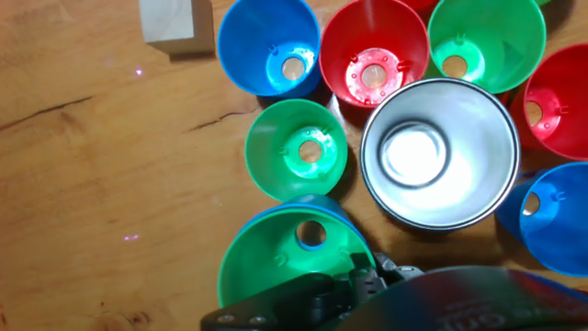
Between the spot at pixel column 101, row 254 and the spot at pixel column 230, row 74, the one closer to the camera is the spot at pixel column 230, row 74.
Looking through the camera, the spot at pixel column 334, row 100 is about 0.390 m away.
The estimated depth of the spot at pixel column 571, row 49 from the camera is 0.276 m.
